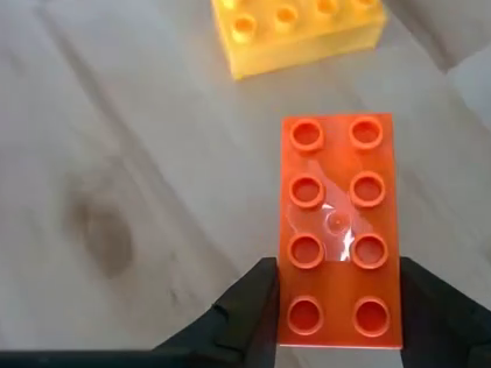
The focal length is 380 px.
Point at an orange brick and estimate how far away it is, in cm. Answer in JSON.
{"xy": [341, 227], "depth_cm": 9.7}
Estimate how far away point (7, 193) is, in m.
0.14
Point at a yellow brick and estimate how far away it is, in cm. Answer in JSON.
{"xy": [297, 33], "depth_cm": 14.4}
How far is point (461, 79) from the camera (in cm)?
16.7
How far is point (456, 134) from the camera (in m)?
0.16
